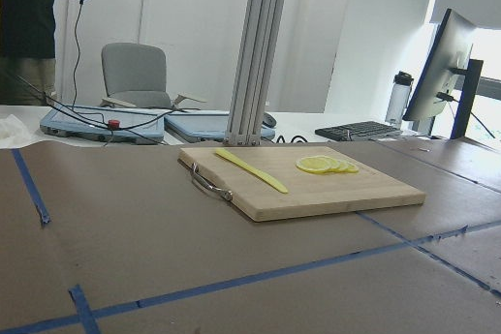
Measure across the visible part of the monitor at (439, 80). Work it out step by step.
Actual size ≈ 31.5 cm
Opposite edges: (424, 119), (465, 18)
Size in pixels = √((465 - 424)² + (119 - 18)²) = 109 px
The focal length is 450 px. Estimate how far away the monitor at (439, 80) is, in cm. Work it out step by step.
Depth = focal length · actual size / size in pixels = 450 · 31.5 / 109 = 130.0 cm
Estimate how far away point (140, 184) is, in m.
0.616
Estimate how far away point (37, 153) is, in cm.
66.0
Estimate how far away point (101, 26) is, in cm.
256.6
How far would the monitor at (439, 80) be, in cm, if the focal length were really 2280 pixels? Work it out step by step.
Depth = focal length · actual size / size in pixels = 2280 · 31.5 / 109 = 658.9 cm
